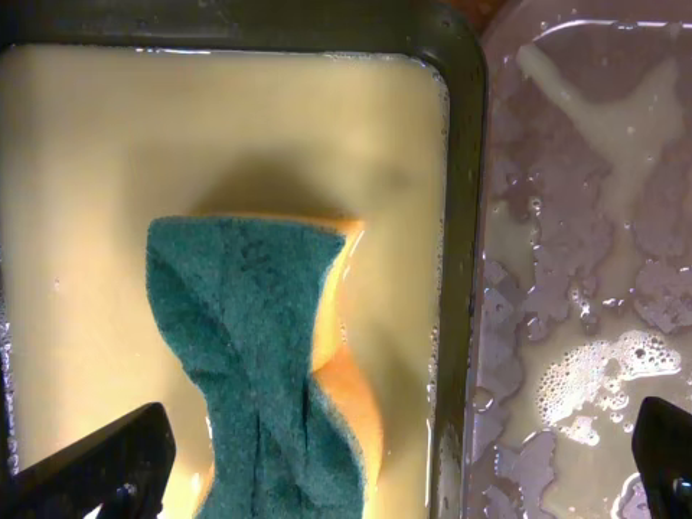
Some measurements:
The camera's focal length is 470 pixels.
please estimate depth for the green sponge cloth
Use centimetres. around 15.0cm
